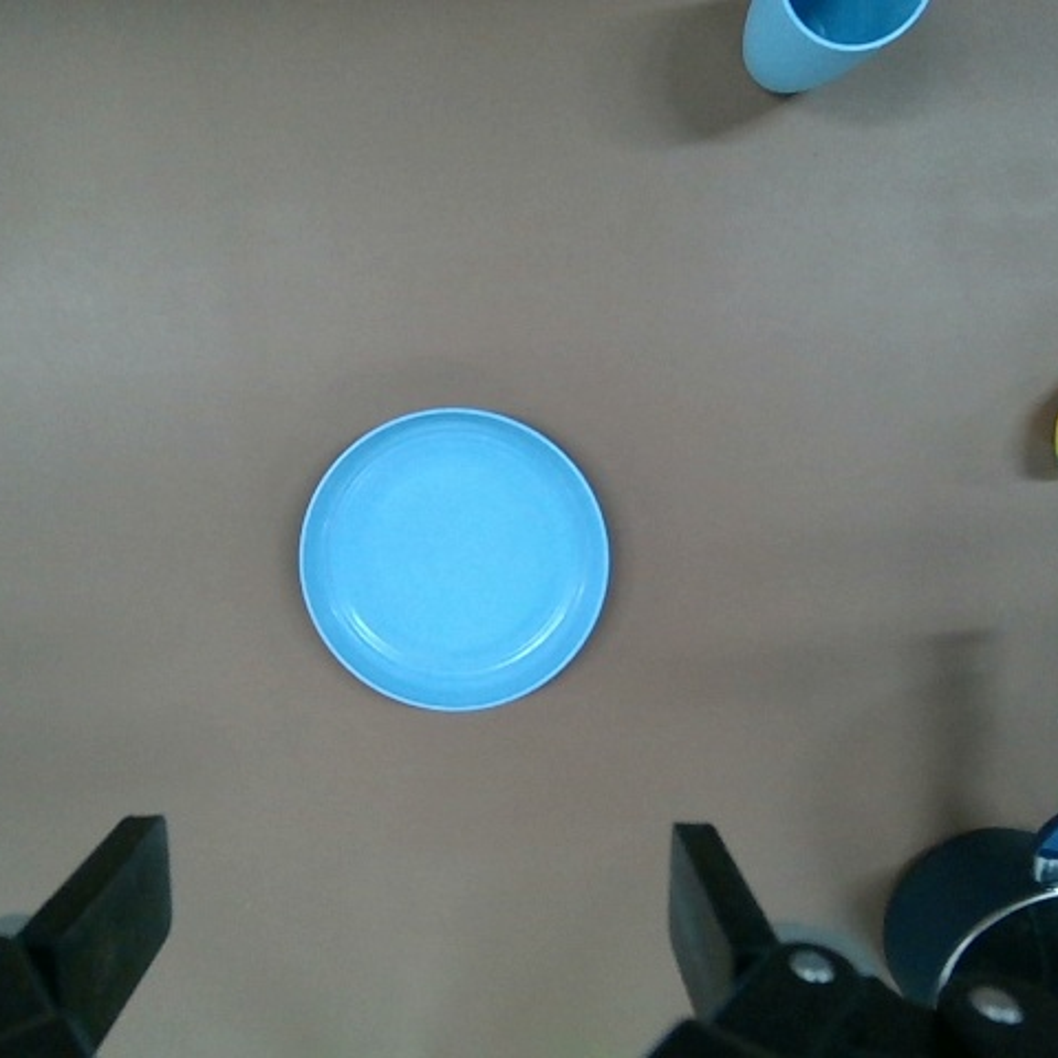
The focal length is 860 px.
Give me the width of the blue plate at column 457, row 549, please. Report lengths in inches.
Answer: 7.7
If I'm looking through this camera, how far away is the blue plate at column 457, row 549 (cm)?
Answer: 55.8
